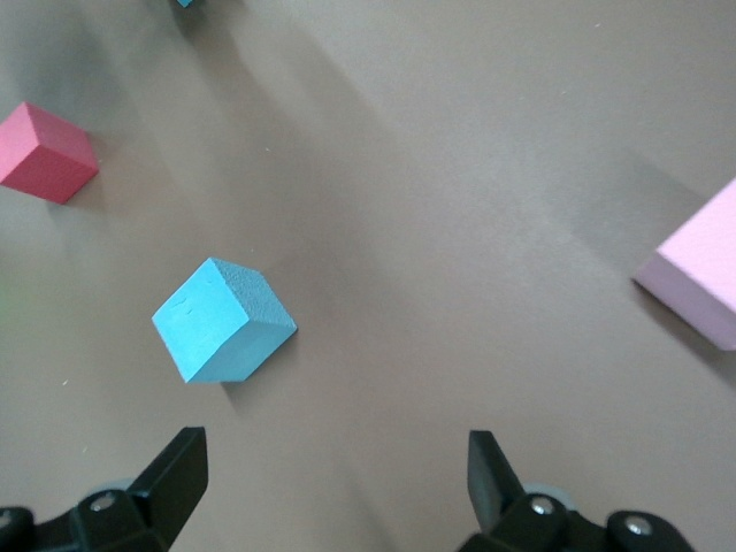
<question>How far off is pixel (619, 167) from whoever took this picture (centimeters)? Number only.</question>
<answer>27.6</answer>
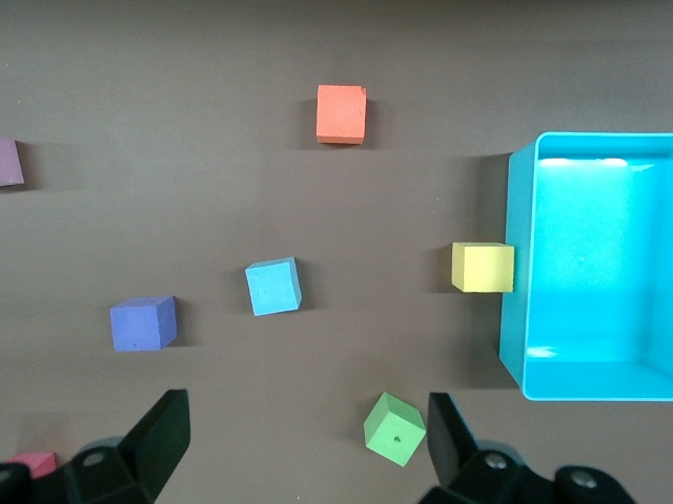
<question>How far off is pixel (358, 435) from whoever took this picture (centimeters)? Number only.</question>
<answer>60.9</answer>
